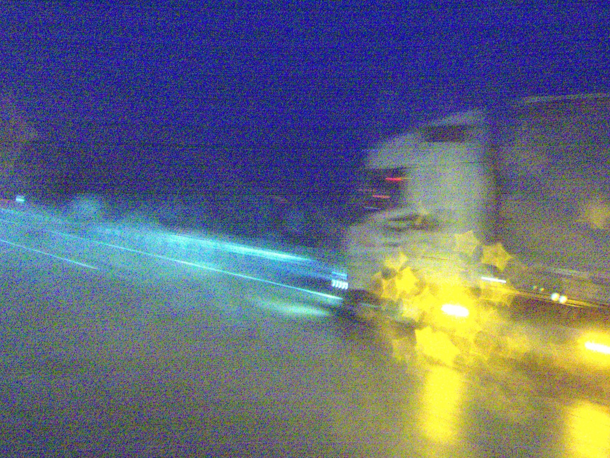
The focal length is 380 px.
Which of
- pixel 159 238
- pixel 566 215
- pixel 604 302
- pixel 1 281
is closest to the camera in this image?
pixel 604 302

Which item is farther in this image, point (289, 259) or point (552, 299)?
point (289, 259)

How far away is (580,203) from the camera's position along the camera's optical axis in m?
5.08

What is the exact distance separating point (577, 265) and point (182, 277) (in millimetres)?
8966

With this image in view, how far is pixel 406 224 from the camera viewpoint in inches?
257

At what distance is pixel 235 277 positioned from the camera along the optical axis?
12326 millimetres

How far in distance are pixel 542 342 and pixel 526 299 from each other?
2.00ft

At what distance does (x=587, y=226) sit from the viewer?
5015 millimetres

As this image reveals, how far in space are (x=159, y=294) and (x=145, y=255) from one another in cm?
828

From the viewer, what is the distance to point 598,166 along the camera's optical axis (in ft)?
16.3

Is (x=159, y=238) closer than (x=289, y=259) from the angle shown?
No

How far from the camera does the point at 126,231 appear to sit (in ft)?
72.4

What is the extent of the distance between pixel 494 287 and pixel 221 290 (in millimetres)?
6013

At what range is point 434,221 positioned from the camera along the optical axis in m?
6.26

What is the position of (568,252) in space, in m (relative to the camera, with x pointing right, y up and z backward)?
(3.75, -0.32, -5.11)

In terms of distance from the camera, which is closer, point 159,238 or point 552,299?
point 552,299

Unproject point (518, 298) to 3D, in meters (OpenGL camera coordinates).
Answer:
(3.21, -1.00, -5.43)

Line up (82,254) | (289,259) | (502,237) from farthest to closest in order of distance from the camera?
1. (289,259)
2. (82,254)
3. (502,237)

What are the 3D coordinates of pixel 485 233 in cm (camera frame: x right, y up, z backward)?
(285, -6, -577)

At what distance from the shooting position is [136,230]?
21.6m

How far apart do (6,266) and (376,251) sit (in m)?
7.97

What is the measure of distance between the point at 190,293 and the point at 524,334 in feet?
21.1

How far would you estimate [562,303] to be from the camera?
5.10 metres
